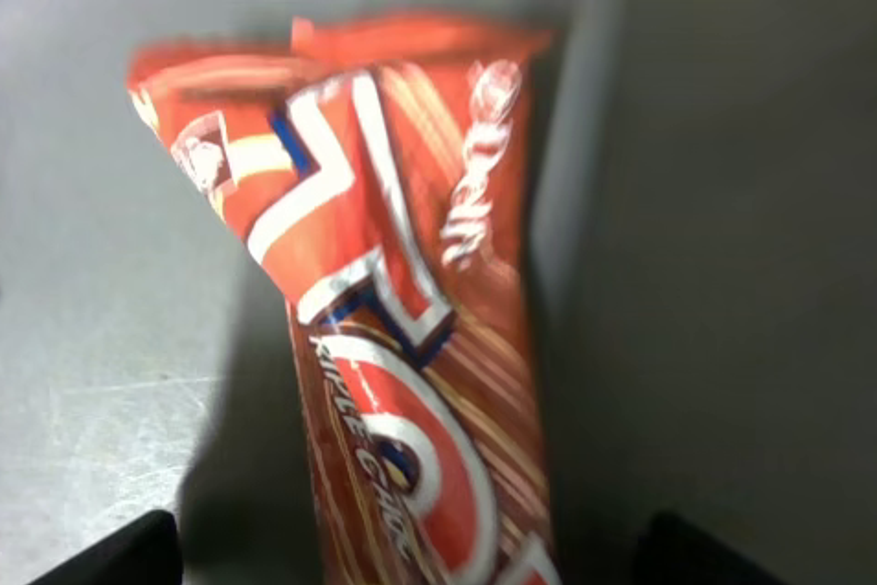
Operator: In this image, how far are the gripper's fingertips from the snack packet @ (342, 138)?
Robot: 0.062 m
